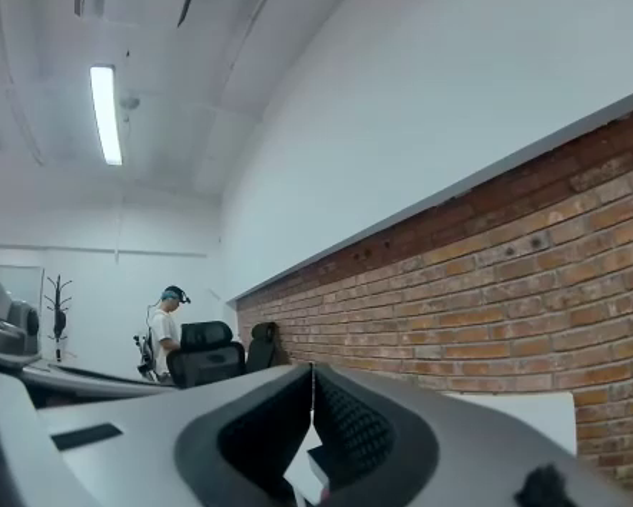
distance from the surface at (264,227) to the surface at (235,176) (m) = 1.46
the surface at (288,310) vs the surface at (489,102) farther = surface at (288,310)
the surface at (235,176) depth (m) = 2.76
the surface at (264,227) camera distance (m) = 1.75
the surface at (225,235) vs the surface at (229,371) nearer camera = surface at (229,371)
lens-to-surface at (295,284) distance (m) = 1.58
distance between the surface at (489,102) and the surface at (225,235) (m) = 3.11
